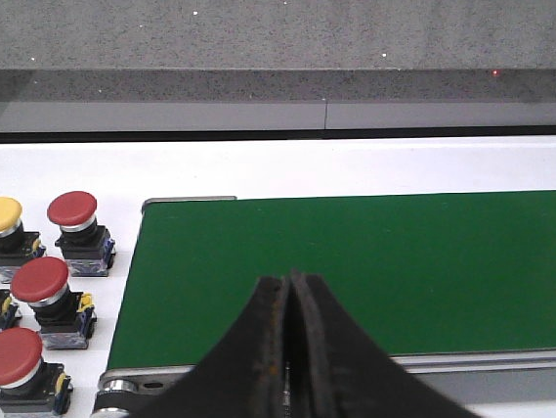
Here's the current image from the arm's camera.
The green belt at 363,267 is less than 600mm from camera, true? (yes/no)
yes
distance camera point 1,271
417mm
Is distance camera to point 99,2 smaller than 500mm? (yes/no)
no
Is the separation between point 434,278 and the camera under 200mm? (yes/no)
no
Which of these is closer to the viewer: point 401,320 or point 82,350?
point 401,320
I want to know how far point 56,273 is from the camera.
343mm
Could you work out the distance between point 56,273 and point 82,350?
78mm
